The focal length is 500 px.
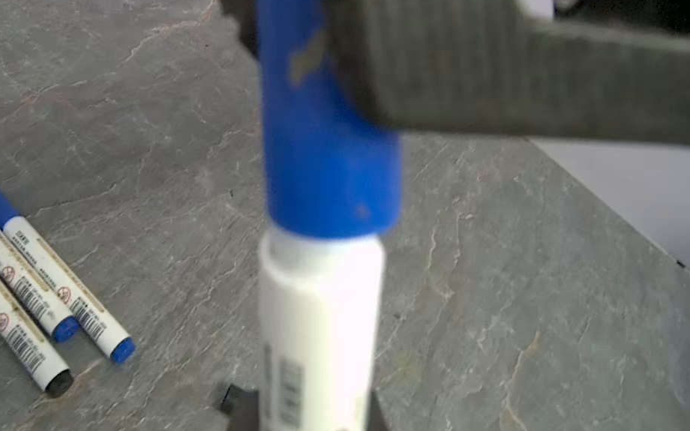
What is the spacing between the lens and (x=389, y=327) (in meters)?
0.366

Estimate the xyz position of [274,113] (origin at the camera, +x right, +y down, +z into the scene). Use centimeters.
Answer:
(-0.6, -0.8, 4.3)

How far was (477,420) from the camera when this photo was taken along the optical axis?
1.158ft

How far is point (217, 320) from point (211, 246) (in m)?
0.050

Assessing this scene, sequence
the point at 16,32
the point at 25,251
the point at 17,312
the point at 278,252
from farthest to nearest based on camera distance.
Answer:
1. the point at 16,32
2. the point at 25,251
3. the point at 17,312
4. the point at 278,252

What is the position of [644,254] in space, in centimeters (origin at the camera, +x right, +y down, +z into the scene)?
(29.2, 3.0, 54.8)

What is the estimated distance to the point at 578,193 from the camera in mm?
569

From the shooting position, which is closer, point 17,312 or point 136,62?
point 17,312

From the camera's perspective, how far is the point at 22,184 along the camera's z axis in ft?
1.021

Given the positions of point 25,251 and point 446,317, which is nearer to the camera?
point 25,251

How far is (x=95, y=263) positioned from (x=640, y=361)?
417mm

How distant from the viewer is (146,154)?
36.6 cm

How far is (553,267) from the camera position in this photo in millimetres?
477

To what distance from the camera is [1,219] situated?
0.926 feet

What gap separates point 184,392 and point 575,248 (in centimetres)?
37.8

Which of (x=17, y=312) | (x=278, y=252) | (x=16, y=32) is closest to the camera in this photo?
(x=278, y=252)

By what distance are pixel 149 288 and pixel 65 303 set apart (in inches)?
1.94

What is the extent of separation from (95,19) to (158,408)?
33.6 cm

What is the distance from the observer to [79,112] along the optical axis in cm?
36.4

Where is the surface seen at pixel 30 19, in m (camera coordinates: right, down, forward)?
(-0.276, -0.160, 0.399)

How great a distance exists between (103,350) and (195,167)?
14.8 cm

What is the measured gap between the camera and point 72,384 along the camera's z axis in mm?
263

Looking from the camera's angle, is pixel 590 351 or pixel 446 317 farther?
pixel 590 351
